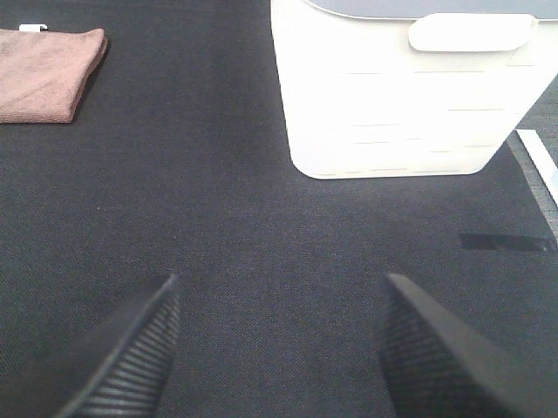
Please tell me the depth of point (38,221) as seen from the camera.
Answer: 41 centimetres.
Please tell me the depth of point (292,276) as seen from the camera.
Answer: 38 centimetres.
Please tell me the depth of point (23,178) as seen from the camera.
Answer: 44 centimetres.
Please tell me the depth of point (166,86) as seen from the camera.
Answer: 54 centimetres.
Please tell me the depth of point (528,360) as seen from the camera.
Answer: 35 centimetres.
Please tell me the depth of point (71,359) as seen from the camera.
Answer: 8 centimetres.
